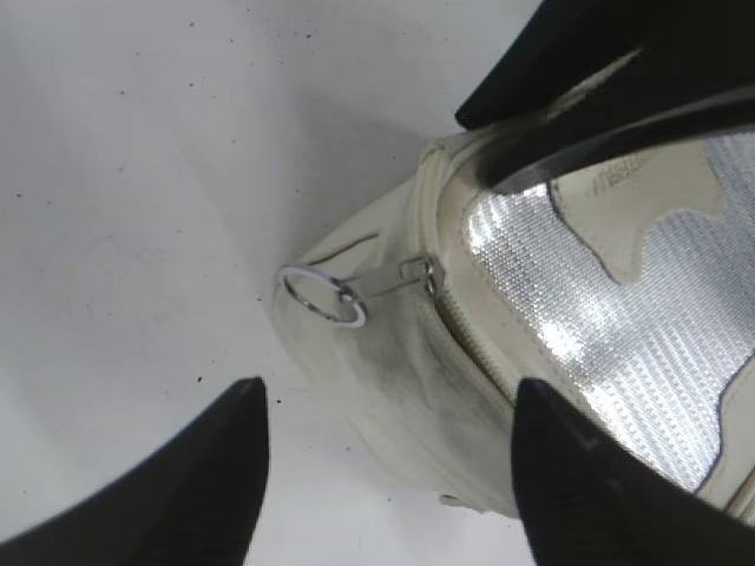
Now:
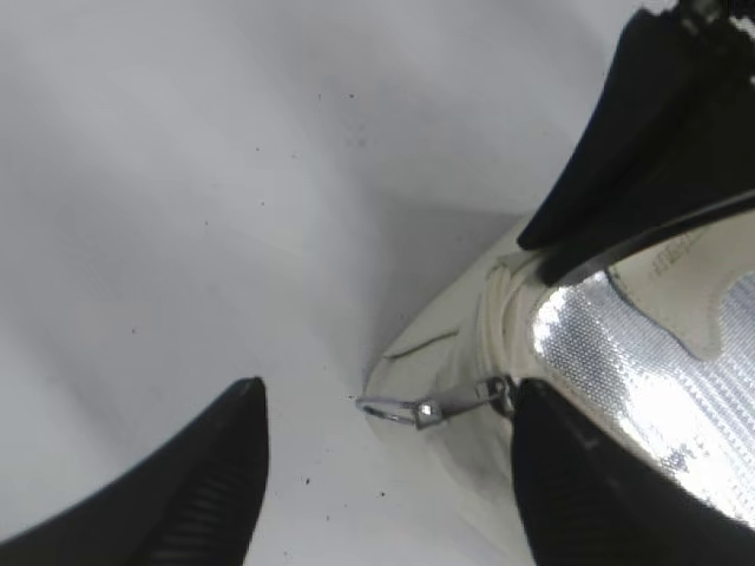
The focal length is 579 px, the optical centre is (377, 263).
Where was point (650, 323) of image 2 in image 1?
[578, 240]
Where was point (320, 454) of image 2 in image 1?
[217, 352]
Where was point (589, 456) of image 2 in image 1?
on the gripper
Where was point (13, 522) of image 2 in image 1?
out of view
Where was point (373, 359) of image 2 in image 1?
[288, 264]
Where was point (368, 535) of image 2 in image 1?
hidden
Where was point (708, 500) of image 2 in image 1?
[604, 415]
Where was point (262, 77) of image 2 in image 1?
out of view
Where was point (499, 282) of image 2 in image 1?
[436, 166]
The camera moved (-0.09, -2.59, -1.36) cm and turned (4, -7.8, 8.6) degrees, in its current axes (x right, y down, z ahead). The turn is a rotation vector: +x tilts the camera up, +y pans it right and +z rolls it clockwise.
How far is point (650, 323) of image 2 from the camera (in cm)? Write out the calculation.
In image 1: (578, 240)
Lens distortion: small
Without the rotation = (578, 240) rotated by (-4, 7.8, -8.6) degrees = (667, 243)
Parallax in y = 243 - 323 = -80 px
Pixels from centre = 243 - 263 = -20 px
Depth = (focal length * move down - pixels from centre * move ahead) / parallax = (579 * (-2.59) - (-20) * (-1.36)) / (-80) = (-1499.61 - 27.2) / (-80) = -1526.81 / (-80) = 19.1 cm
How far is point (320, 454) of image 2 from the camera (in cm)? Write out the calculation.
In image 1: (217, 352)
Lens distortion: small
Without the rotation = (217, 352) rotated by (-4, 7.8, -8.6) degrees = (315, 408)
Parallax in y = 408 - 454 = -46 px
Pixels from centre = 408 - 263 = 145 px
Depth = (focal length * move down - pixels from centre * move ahead) / parallax = (579 * (-2.59) - 145 * (-1.36)) / (-46) = (-1499.61 - (-197.2)) / (-46) = -1302.41 / (-46) = 28.3 cm
